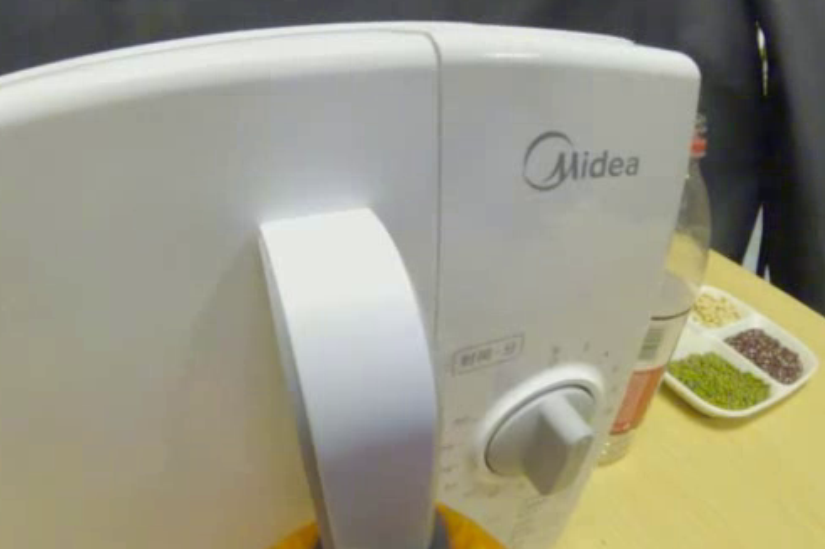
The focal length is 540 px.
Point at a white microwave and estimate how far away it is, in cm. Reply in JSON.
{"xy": [59, 365], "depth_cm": 9.5}
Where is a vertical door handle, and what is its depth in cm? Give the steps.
Location: (345, 365)
Opposite edges: (301, 436), (436, 407)
Apparent span = sqrt((436 - 301)^2 + (436 - 407)^2) = 138 px
True span ≈ 2.3 cm
Distance = focal length * true span / apparent span = 540 * 2.3 / 138 = 9.0 cm
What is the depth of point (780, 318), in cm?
42.2
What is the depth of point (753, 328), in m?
0.391
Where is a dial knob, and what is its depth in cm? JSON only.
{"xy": [543, 437], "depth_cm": 14.8}
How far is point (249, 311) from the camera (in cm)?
10.4
